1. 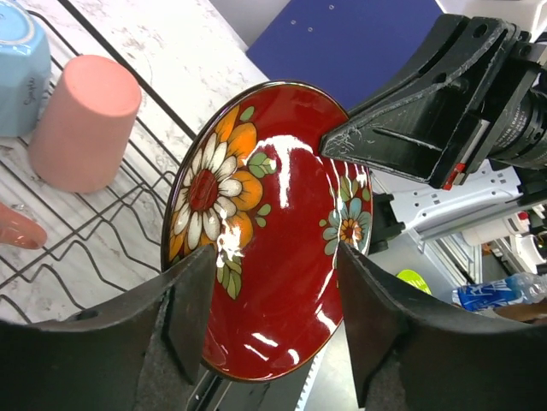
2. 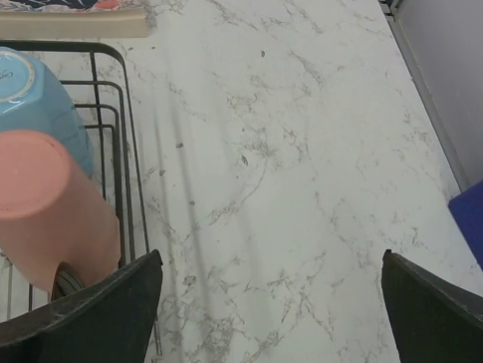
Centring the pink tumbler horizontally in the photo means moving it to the right.
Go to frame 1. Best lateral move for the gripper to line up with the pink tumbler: left.
